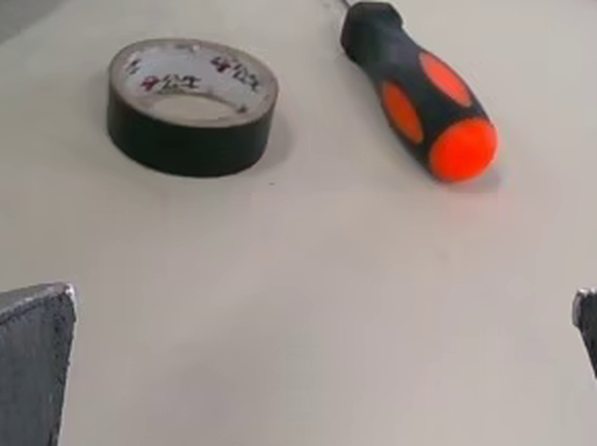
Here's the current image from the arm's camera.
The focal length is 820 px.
For my lab report, what is the width of the tape roll, in cm?
5.0 centimetres

